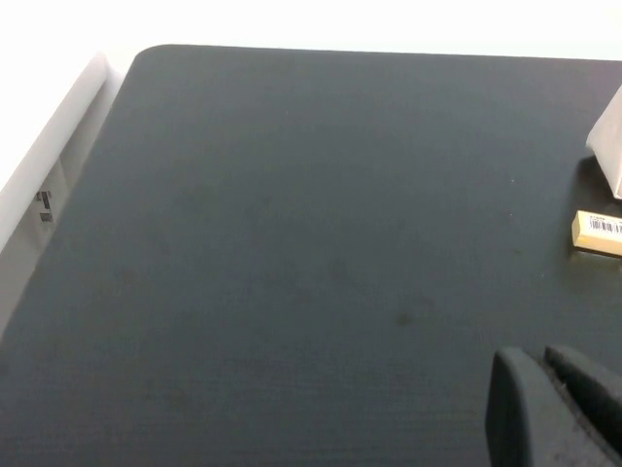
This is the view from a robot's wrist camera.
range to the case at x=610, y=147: 404mm
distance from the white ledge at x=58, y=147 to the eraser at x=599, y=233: 417mm
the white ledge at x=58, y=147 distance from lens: 497mm
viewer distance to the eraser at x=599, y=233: 368mm
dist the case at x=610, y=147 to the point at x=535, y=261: 112mm
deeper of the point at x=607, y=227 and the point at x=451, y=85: the point at x=451, y=85
